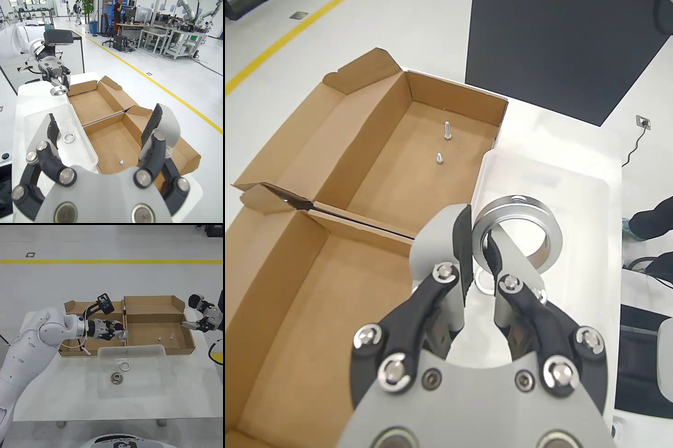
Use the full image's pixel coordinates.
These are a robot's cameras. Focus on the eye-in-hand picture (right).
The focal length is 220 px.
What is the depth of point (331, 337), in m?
0.291
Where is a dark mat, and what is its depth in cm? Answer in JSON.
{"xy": [572, 45], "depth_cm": 83.1}
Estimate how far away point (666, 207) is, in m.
0.958
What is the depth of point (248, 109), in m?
1.219
